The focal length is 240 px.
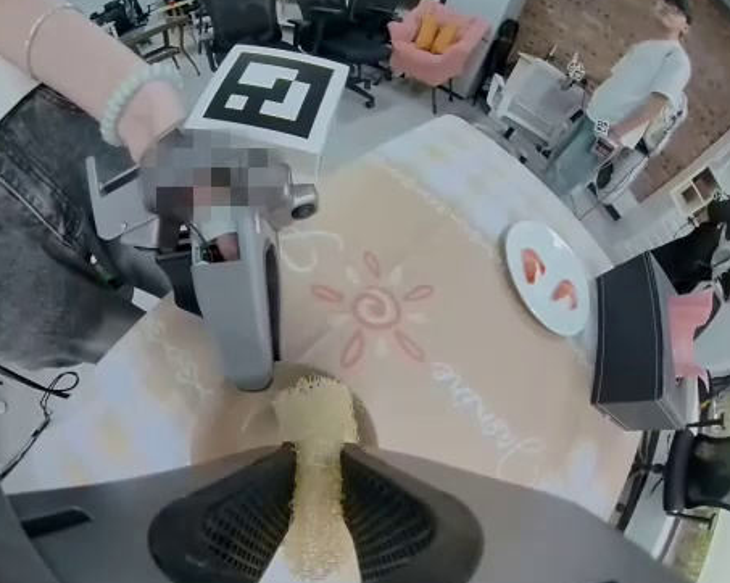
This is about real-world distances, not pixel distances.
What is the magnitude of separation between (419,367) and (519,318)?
141mm

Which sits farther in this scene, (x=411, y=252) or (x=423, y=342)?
(x=411, y=252)

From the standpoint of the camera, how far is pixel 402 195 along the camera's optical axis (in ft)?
0.967

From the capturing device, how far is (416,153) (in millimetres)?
339

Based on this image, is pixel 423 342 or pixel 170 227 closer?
pixel 170 227

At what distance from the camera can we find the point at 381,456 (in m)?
0.091

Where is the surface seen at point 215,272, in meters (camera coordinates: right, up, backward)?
(-0.075, 0.011, -0.109)

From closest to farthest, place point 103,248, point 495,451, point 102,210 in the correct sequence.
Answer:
point 102,210 → point 495,451 → point 103,248

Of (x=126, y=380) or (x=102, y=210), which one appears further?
(x=126, y=380)

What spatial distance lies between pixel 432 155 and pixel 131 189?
36.5 cm

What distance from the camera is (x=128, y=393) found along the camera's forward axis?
0.468ft

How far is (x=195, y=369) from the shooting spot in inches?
6.64

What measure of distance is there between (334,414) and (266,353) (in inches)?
2.09

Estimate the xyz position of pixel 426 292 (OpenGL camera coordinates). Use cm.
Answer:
(6.1, 0.0, -24.6)

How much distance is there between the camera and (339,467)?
0.092 metres

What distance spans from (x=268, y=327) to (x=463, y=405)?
188mm

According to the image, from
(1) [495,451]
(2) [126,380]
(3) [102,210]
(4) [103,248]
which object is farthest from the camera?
(4) [103,248]

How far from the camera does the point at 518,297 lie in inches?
10.74

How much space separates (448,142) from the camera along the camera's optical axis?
373 millimetres

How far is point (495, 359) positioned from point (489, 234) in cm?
15.6

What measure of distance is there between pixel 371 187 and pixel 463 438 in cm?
28.6

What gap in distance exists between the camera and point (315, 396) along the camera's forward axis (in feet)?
0.354

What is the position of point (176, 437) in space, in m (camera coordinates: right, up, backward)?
(-0.155, -0.120, -0.142)
